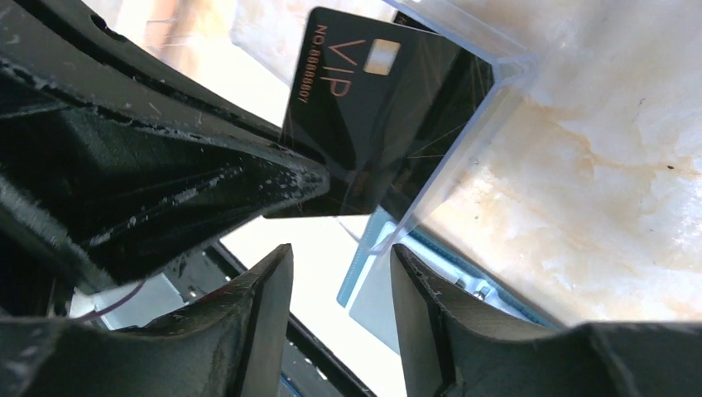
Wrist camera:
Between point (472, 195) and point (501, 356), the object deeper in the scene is point (472, 195).
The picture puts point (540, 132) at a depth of one hundred sixty millimetres.
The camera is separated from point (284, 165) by one hundred twenty-two millimetres.
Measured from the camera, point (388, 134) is one hundred thirty-seven millimetres away.
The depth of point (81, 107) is seventy-six millimetres.
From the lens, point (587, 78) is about one hundred forty-three millimetres away.
